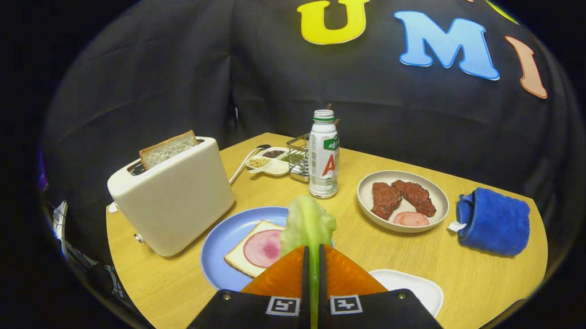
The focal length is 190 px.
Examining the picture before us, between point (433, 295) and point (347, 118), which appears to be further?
point (347, 118)

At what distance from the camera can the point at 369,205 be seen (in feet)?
1.177

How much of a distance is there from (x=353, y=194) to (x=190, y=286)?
0.407m

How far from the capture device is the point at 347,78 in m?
0.587

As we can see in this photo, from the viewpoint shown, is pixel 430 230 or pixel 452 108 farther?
pixel 452 108

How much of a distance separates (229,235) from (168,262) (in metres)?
0.143

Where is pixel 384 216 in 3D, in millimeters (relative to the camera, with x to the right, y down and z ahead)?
(169, 111, 308)

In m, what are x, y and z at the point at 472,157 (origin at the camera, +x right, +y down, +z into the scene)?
(0.599, -0.039, 0.415)

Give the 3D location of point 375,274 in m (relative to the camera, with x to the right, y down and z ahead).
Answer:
(0.115, 0.183, 0.208)

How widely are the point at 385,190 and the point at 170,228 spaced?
0.439 metres

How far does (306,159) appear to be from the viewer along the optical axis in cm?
47.3

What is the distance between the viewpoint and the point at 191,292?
0.185 m

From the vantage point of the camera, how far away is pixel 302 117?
76.5 centimetres

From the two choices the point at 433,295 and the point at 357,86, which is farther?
the point at 357,86

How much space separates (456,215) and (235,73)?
113.4cm

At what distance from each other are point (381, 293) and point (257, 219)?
0.305 metres

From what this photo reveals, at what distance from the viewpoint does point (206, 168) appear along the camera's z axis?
0.313 metres

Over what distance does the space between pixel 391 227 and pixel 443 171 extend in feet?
1.430

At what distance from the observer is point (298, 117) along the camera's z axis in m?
0.779

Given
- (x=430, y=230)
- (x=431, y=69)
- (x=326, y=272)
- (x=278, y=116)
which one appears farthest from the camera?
(x=278, y=116)

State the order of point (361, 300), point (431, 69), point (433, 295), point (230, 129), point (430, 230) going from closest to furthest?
1. point (361, 300)
2. point (433, 295)
3. point (430, 230)
4. point (431, 69)
5. point (230, 129)

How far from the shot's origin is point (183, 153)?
0.887 ft

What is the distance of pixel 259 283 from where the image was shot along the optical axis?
0.081 meters
